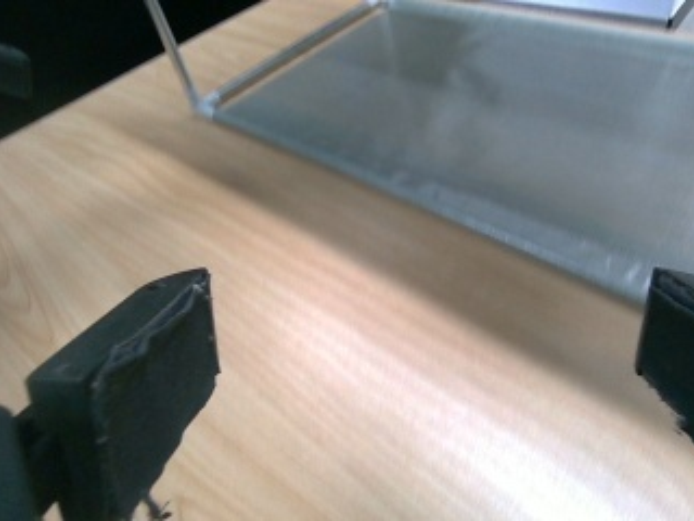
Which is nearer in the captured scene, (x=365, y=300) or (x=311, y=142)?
(x=365, y=300)

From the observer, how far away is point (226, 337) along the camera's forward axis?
268mm

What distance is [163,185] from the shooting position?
0.38m

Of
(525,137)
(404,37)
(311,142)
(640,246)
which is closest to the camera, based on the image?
(640,246)

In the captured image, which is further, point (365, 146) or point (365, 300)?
point (365, 146)

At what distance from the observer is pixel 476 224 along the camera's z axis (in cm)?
28.3

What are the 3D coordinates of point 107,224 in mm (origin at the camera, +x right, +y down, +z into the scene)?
(-176, -26, 363)

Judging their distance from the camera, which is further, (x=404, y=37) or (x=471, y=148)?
(x=404, y=37)

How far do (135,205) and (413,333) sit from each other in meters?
0.25

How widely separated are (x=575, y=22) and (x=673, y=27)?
0.264 ft

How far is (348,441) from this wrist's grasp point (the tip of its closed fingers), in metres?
0.13

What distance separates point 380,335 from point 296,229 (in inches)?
4.10

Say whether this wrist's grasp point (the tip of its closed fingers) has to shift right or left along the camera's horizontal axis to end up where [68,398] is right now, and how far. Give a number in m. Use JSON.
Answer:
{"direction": "left", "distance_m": 0.050}

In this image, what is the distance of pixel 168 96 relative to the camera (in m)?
0.48

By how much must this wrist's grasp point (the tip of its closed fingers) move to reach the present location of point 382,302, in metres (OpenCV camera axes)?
(0.002, 0.017, 0.150)

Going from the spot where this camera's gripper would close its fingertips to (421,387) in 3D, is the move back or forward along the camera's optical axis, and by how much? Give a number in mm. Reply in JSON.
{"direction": "forward", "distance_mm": 111}

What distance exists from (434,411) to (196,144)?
12.20 inches

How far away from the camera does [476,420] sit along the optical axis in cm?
20.7

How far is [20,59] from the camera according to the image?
0.903ft

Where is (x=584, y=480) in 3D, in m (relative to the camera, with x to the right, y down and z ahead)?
(0.095, 0.088, 0.180)

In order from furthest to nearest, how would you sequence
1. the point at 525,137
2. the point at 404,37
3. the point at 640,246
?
the point at 404,37, the point at 525,137, the point at 640,246

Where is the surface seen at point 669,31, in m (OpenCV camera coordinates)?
(0.273, -0.194, 0.375)

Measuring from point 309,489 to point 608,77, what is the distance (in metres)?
0.36

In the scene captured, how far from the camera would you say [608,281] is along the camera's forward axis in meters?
0.24

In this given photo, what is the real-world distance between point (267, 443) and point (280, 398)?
2.3 centimetres

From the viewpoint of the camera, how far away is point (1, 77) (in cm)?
28.0

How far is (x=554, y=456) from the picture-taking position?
7.45 inches
